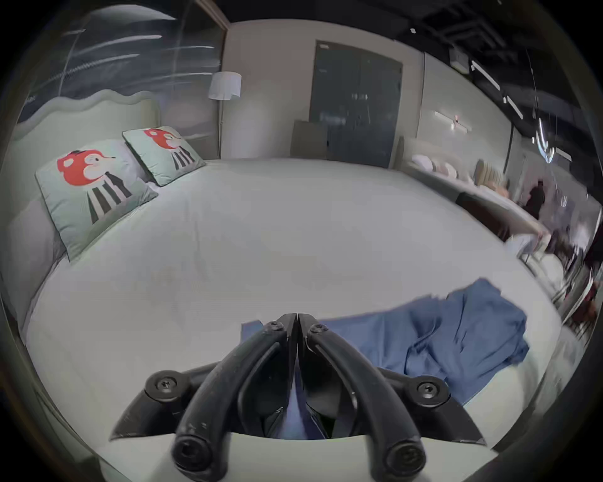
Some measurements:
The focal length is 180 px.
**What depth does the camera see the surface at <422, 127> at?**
around 88.0 in

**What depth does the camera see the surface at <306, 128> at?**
around 64.9 in

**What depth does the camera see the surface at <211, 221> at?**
around 15.0 in

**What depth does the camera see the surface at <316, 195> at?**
around 21.7 in

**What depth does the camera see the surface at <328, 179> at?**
around 29.1 in

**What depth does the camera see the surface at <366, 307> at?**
around 8.6 in

